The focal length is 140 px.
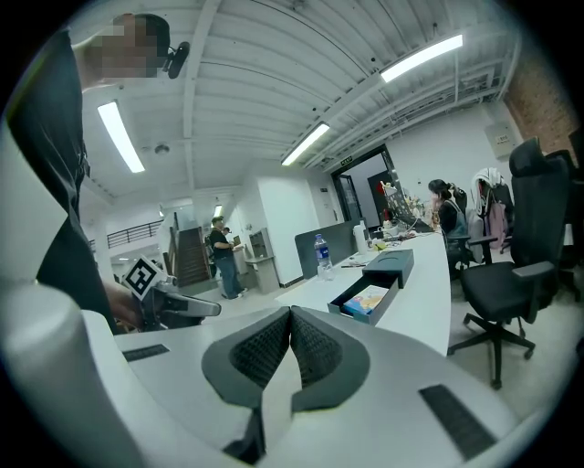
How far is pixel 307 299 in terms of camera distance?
0.519 meters

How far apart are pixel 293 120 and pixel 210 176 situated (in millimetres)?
2164

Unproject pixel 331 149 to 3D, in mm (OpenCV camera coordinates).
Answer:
(901, -1987, 2856)

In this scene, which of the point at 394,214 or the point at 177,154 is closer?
the point at 394,214

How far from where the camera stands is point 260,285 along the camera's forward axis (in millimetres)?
2715

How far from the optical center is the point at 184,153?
177.7 centimetres

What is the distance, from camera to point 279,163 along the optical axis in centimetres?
303.9

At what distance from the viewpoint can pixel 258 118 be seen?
1717 millimetres

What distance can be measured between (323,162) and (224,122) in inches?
108.74

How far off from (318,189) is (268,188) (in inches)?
58.89

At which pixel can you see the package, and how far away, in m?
(370, 298), 0.348 m

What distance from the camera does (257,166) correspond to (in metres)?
2.743

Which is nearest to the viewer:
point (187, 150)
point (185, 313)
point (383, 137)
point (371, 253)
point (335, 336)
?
point (335, 336)

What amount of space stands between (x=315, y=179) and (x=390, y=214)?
267.0 centimetres

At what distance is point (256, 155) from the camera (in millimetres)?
2654

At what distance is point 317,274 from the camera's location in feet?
2.384

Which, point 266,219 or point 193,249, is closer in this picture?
point 266,219

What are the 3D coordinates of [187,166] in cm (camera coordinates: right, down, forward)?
(-189.0, -121.6, 196.8)
